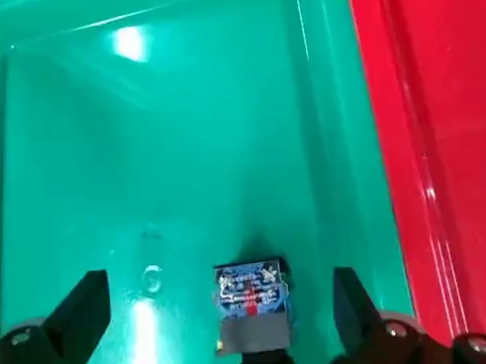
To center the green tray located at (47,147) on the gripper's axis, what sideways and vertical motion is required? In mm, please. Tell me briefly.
Go 123 mm left and 37 mm up.
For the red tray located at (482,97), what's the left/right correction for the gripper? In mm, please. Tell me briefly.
133 mm right or so.
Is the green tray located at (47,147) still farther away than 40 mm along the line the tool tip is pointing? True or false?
True
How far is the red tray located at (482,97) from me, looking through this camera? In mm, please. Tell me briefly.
Depth: 200 mm.
